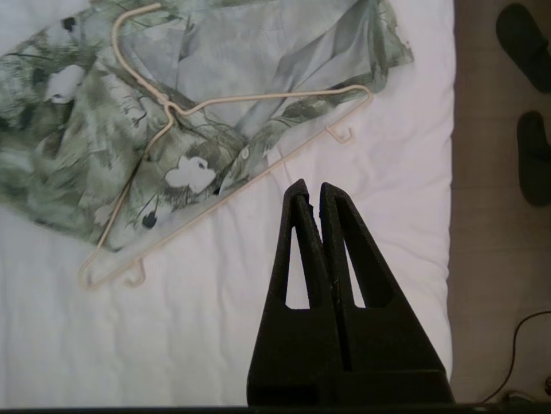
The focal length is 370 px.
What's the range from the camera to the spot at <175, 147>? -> 38.6 centimetres or so.
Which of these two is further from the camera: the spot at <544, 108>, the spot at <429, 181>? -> It would be the spot at <544, 108>.
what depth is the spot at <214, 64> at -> It's 39.5 centimetres away.
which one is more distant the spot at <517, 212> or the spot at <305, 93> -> The spot at <517, 212> is the more distant one.
